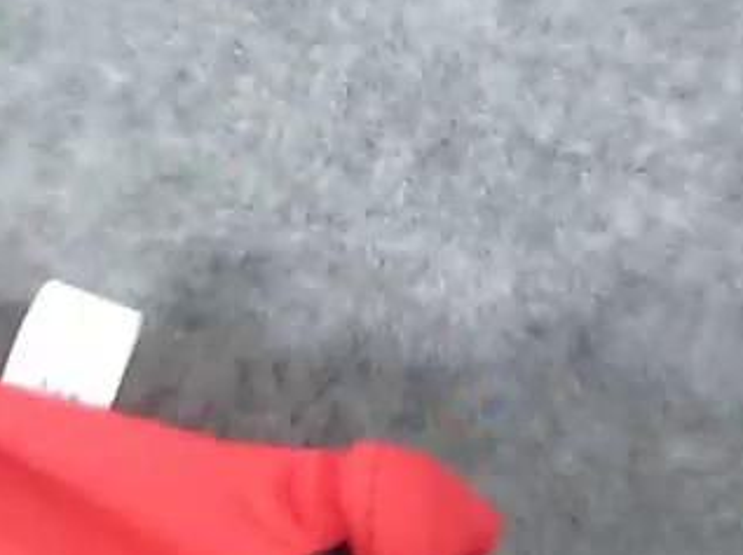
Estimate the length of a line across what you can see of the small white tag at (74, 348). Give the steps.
Physical size ≈ 1.7 cm
Endpoints: (20, 327), (125, 368)
Apparent size = √((125 − 20)² + (368 − 327)²) = 113 px
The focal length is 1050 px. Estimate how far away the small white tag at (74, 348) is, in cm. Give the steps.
Distance from the camera = focal length × physical size / apparent size = 1050 × 1.7 / 113 = 15.8 cm
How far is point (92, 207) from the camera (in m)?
0.166
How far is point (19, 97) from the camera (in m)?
0.163
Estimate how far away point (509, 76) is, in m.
0.172
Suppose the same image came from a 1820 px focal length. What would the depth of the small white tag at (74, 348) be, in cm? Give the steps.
Distance from the camera = focal length × physical size / apparent size = 1820 × 1.7 / 113 = 27.4 cm
